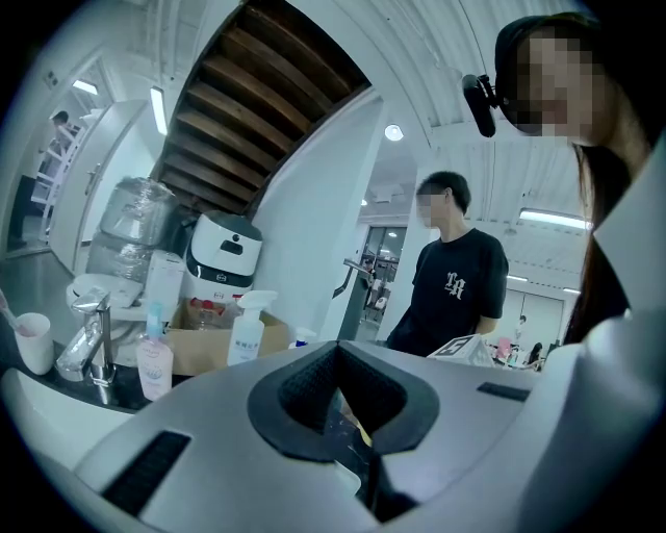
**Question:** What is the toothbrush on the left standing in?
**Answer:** The toothbrush is standing in a white cup.

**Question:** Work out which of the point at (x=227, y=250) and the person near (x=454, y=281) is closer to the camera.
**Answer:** person near (x=454, y=281)

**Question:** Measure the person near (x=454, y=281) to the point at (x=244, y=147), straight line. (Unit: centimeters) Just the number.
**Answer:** 199.7

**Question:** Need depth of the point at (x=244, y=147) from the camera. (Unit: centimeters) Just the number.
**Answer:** 124.1

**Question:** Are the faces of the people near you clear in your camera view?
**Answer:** No, their faces are blurred out with pixelated blocks.

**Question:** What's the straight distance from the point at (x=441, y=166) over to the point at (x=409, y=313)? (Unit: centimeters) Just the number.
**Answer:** 191.2

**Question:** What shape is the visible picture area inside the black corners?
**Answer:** The picture area is roughly circular, as from a fisheye lens.

